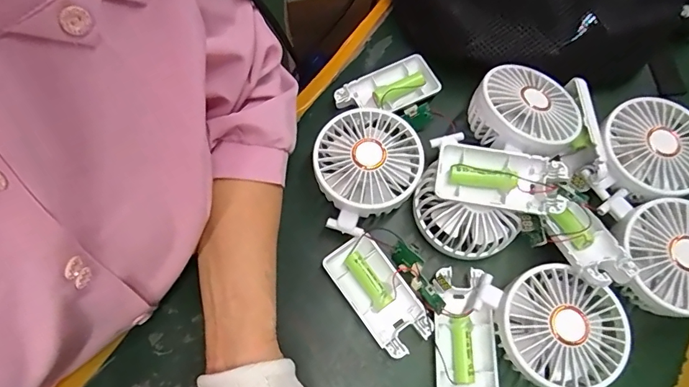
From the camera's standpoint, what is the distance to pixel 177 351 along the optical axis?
0.346 metres

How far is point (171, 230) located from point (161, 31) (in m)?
0.121

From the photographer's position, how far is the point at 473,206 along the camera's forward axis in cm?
33.9

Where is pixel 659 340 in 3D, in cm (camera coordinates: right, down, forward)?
(24.9, 11.6, 35.5)

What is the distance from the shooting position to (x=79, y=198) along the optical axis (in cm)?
23.4

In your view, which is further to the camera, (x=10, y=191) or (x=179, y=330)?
(x=179, y=330)

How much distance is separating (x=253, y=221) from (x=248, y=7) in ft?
0.493

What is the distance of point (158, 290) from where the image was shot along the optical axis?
309mm

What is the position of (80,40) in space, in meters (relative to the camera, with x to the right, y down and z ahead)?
(-0.122, -0.071, 0.208)

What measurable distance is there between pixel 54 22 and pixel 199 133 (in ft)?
0.290

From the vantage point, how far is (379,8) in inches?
18.01

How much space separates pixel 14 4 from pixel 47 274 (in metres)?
0.130

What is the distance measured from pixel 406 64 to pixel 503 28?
9.0 centimetres

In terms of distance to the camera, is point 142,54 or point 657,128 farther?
point 657,128

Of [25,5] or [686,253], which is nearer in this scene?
[25,5]

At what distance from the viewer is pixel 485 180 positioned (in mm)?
336

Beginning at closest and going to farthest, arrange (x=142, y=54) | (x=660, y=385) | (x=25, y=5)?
(x=25, y=5), (x=142, y=54), (x=660, y=385)

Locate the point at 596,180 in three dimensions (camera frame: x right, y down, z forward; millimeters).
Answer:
(207, -11, 368)

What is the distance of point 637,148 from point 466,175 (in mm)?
160

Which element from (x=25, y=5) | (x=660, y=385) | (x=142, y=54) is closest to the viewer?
(x=25, y=5)

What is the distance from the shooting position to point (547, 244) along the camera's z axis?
1.138 ft

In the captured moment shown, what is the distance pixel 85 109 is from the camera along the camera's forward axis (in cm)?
22.4

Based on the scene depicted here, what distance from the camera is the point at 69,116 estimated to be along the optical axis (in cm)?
22.0
